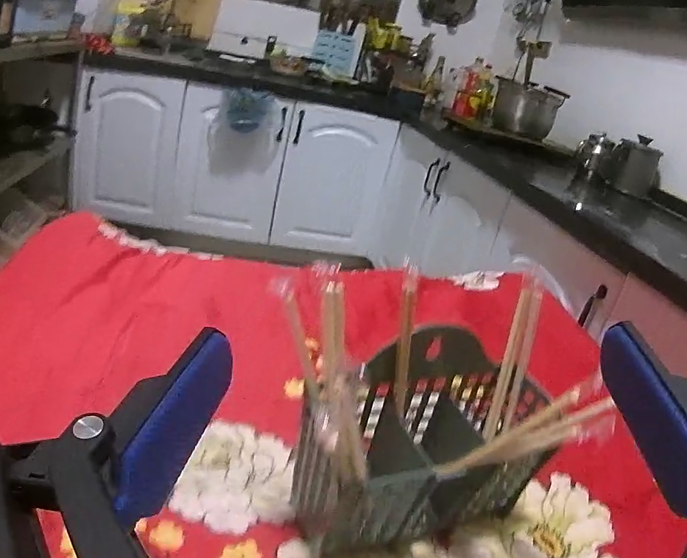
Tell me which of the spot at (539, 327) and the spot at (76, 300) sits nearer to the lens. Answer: The spot at (76, 300).
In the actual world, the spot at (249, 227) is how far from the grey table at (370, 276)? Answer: Not in the image.
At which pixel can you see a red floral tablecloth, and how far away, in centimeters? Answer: (65, 331), 39.9 cm
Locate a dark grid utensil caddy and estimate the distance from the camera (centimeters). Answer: (433, 486), 25.3 cm
